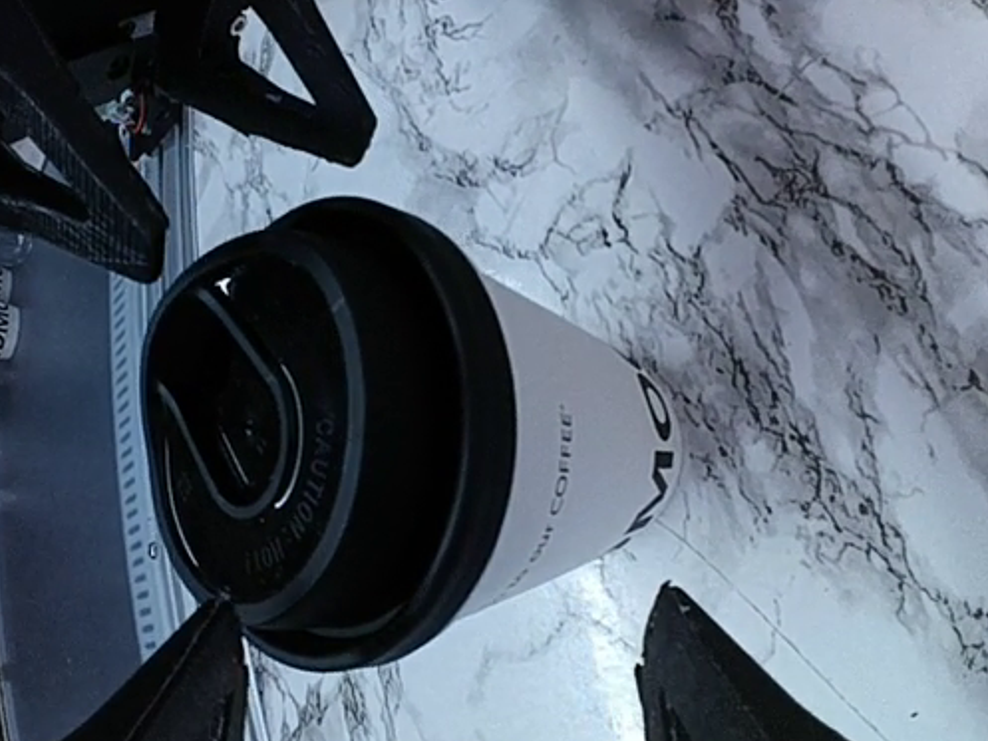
To center the cup near column 563, row 436 on the gripper's axis, what sideways and vertical motion is required?
[A] left by 0.02 m and up by 0.01 m
[B] right by 0.02 m and up by 0.01 m
=> B
How far forward until the jaws are level with the cup near column 563, row 436?
[A] 0.06 m
[B] 0.03 m
=> B
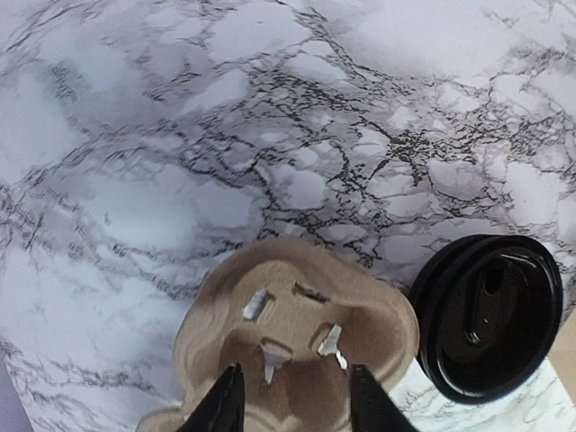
How far forward until the jaws are level with the black lid near column 486, row 315?
[A] 0.06 m
[B] 0.04 m
=> B
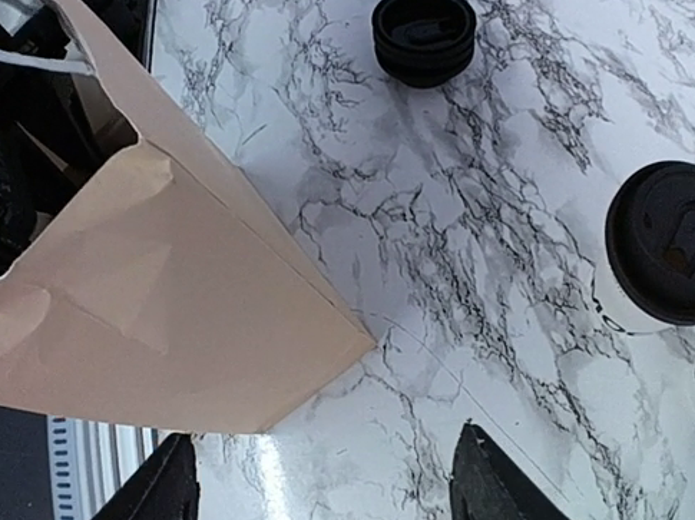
How far forward until the jaws are level with the brown paper bag near column 146, row 284?
[A] 0.02 m
[B] 0.03 m
[C] 0.06 m
[D] 0.11 m
=> C
